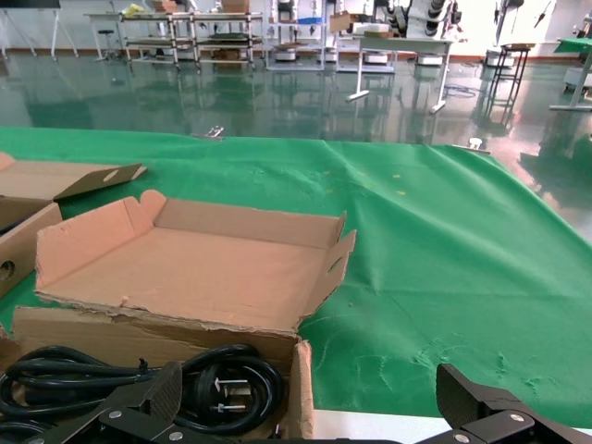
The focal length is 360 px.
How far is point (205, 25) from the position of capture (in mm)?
4658

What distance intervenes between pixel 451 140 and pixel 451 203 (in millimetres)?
2371

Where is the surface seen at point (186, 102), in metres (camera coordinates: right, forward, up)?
(-1.065, 3.447, 1.163)

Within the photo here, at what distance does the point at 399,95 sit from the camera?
11.458 feet

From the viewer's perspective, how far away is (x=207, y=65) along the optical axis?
4.762m

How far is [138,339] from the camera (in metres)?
0.279

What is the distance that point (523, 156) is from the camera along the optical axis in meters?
2.385

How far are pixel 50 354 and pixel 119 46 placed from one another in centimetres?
604.6

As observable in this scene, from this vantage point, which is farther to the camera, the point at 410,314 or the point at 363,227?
the point at 363,227

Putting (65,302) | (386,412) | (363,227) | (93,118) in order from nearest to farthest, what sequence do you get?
(386,412)
(65,302)
(363,227)
(93,118)

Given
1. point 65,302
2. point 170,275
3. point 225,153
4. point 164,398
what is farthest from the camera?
point 225,153

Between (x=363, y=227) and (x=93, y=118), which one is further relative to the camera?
(x=93, y=118)

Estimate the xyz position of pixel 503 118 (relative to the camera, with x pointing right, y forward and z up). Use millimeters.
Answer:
(1715, 2994, 876)

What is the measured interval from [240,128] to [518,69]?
10.028 ft

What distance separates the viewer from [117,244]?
1.292 feet

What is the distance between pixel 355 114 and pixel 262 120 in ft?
2.612

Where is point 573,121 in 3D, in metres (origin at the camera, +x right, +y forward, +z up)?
(2.267, 2.952, 0.844)

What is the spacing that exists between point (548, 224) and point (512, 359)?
24.4 cm

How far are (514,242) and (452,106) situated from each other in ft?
10.607

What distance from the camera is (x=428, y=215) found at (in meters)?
0.470

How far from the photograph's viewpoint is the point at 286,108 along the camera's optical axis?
10.604 feet

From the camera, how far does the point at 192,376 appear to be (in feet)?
0.783
